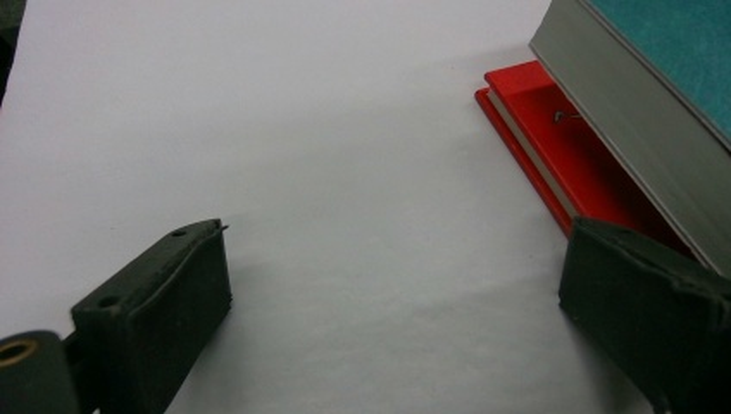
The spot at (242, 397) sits 87mm from the camera.
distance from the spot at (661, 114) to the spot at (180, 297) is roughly 99mm
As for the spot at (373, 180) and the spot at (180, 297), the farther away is the spot at (373, 180).
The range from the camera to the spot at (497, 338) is 93mm.
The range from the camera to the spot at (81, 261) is 103mm.
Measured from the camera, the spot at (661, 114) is 74mm away.
